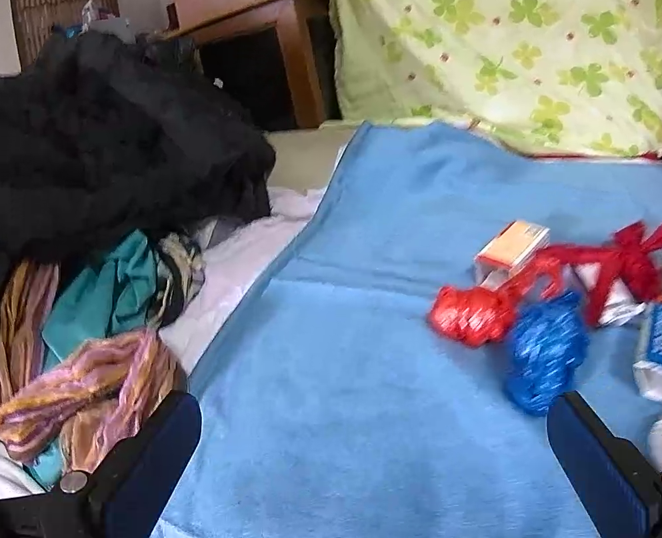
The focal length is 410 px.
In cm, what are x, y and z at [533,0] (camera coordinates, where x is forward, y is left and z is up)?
(76.3, -48.9, 68.3)

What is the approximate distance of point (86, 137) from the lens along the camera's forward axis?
1.840 feet

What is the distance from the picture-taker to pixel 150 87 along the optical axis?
1.730ft

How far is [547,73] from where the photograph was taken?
80.6cm

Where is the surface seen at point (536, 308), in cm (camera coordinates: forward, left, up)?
(27.6, -15.3, -2.9)

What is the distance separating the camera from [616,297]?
0.983ft

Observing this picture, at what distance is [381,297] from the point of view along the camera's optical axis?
42.9cm

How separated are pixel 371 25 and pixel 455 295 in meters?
0.874

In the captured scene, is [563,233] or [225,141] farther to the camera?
[225,141]

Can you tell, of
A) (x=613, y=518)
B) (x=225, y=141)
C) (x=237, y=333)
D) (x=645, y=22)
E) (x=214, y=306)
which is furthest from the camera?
(x=645, y=22)

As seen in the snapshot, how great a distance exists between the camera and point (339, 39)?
1010mm

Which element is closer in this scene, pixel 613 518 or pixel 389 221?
pixel 613 518

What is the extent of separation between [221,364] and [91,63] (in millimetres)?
546

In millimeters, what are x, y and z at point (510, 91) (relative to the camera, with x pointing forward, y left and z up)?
(807, -403, 412)

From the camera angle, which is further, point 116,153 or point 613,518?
point 116,153

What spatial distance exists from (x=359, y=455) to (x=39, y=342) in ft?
1.234

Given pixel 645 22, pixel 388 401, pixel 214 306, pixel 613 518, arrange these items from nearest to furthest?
pixel 613 518 < pixel 388 401 < pixel 214 306 < pixel 645 22

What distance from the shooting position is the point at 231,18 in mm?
900

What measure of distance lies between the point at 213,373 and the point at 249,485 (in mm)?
138

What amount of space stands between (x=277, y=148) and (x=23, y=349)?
67.0 cm

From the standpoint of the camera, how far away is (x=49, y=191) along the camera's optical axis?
45.2cm

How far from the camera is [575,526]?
182mm

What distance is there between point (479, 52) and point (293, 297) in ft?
2.582
